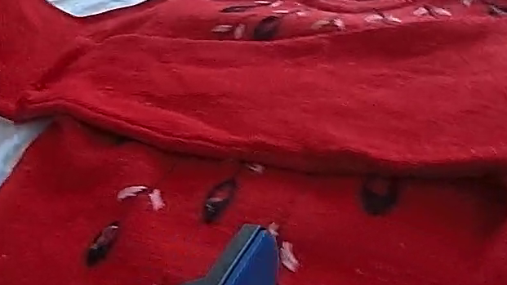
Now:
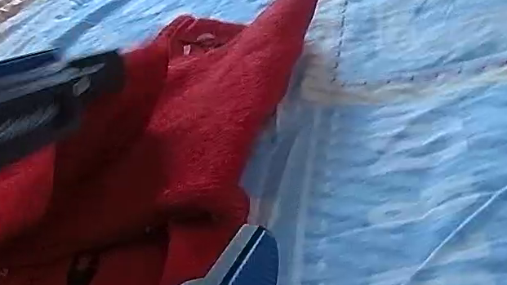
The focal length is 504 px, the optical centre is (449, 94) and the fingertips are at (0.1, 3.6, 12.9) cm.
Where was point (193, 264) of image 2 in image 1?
out of view
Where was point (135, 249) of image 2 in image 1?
[449, 189]
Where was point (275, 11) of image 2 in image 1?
out of view
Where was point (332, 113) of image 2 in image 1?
out of view
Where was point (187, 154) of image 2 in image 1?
out of view
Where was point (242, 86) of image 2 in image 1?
out of view
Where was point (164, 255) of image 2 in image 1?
[504, 204]
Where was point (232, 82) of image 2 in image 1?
out of view
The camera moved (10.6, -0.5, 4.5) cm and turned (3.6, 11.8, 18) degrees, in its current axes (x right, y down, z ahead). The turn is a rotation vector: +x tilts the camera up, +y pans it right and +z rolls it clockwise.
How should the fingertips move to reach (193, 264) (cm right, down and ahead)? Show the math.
Same point in image 1: out of view, so can't triangulate
Estimated depth: about 15.9 cm
Right of the camera: about -9.3 cm
Down from the camera: about 6.2 cm
Offset = (right, down, depth) - fingertips = (-9.3, 6.2, 15.9) - (0.1, 3.6, 12.9) = (-9.4, 2.6, 3.0) cm
If I closed now, would that point be between the fingertips? no
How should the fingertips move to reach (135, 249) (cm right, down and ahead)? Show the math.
Same point in image 1: (449, 189)
Lens distortion: too large to triangulate
Estimated depth: about 17.9 cm
Right of the camera: about -13.5 cm
Down from the camera: about 6.7 cm
Offset = (right, down, depth) - fingertips = (-13.5, 6.7, 17.9) - (0.1, 3.6, 12.9) = (-13.6, 3.1, 5.0) cm
If I closed now, would that point be between the fingertips? no
